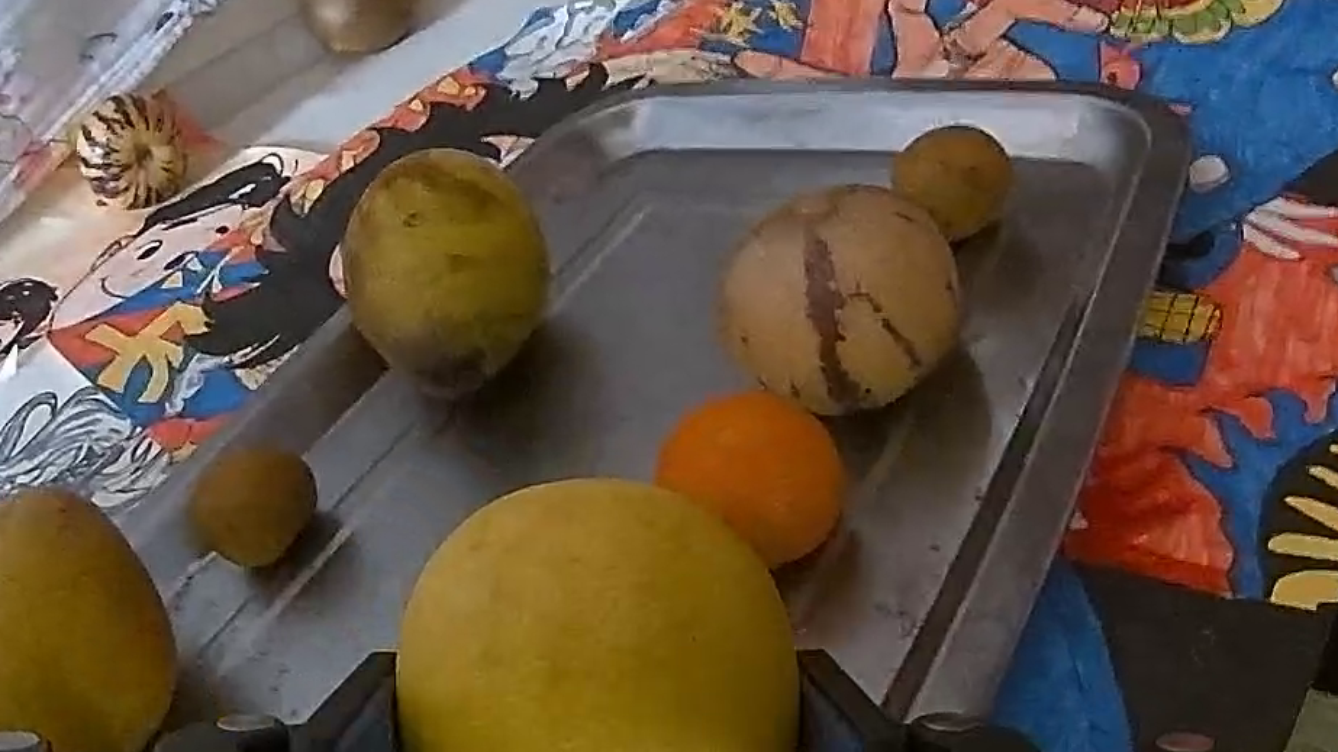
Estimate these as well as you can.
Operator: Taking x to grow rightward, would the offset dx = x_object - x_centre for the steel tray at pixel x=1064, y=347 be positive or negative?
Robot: Positive
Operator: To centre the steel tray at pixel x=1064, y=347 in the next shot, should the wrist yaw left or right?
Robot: Right
